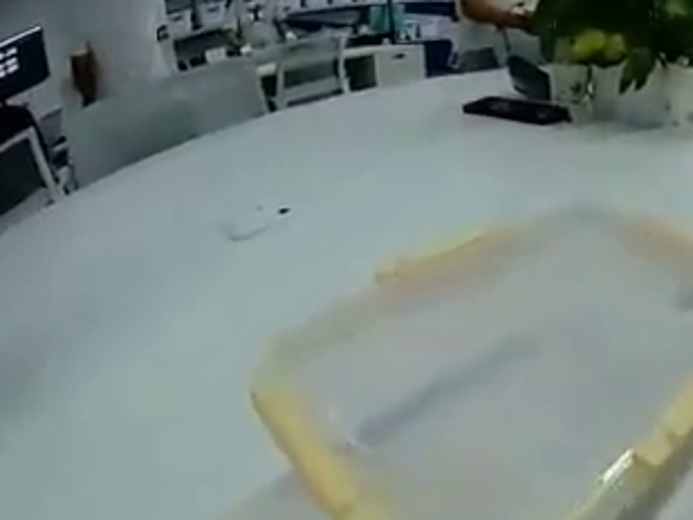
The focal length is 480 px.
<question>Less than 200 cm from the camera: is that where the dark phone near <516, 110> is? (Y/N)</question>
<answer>Y</answer>
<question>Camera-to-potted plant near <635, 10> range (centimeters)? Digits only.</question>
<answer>52.3</answer>
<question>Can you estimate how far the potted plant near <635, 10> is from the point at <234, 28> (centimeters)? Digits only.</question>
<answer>479.6</answer>
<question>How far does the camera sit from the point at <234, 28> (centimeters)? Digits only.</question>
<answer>451.4</answer>
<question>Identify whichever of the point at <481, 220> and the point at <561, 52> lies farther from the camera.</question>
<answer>point at <561, 52></answer>
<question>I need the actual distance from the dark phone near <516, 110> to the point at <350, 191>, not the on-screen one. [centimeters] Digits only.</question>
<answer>36.8</answer>
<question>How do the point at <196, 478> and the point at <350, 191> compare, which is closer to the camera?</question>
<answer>point at <196, 478></answer>
